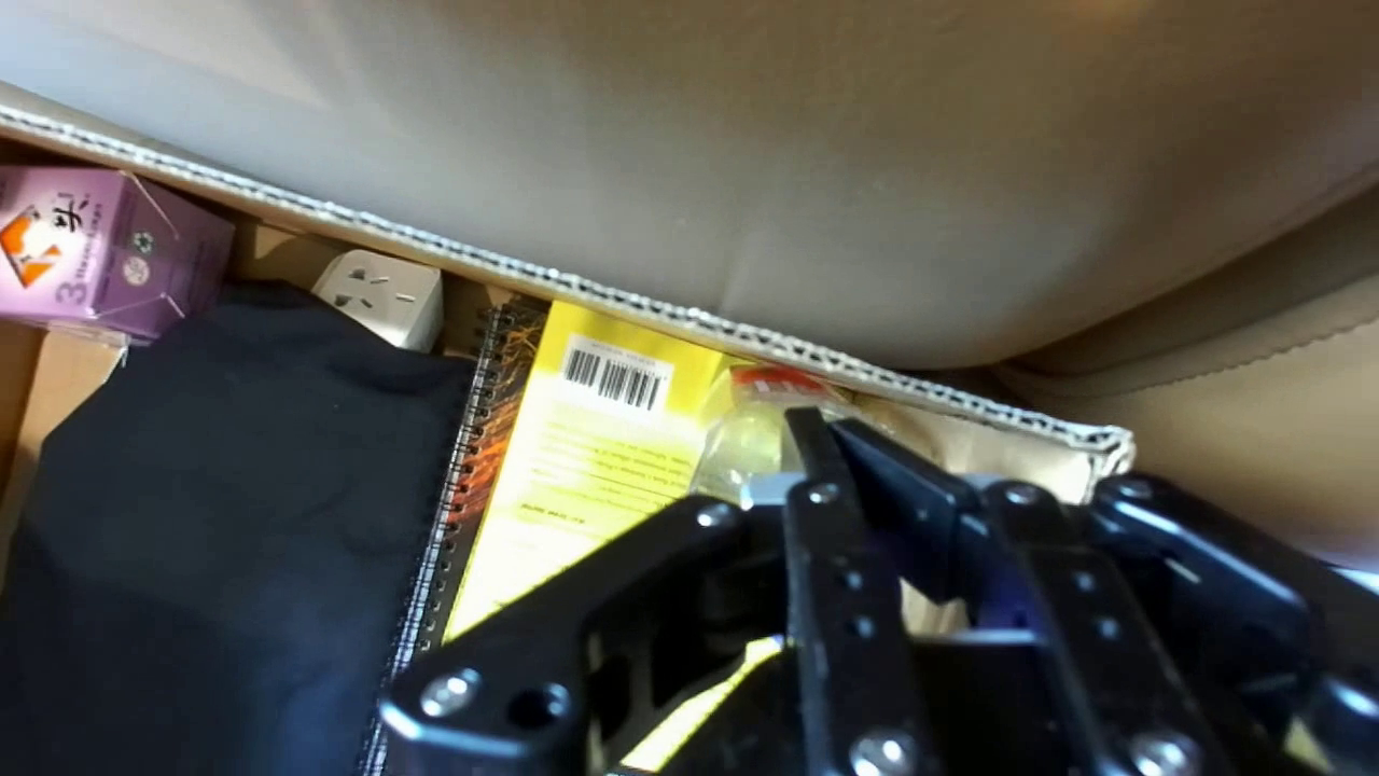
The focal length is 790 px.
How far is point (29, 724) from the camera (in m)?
0.354
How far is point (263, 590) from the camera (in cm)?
34.6
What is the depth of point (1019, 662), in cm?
8.8
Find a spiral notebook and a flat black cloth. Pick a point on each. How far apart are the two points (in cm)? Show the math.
Spiral notebook: at (447, 497), depth ≈ 33.5 cm
Flat black cloth: at (249, 486), depth ≈ 35.0 cm
Difference in the image plane ≈ 9.2 cm
Depth difference = 35.0 - 33.5 = 1.5 cm
Distance = sqrt(difference in the image plane^2 + depth difference^2) = sqrt(9.2^2 + 1.5^2) = 9.3 cm
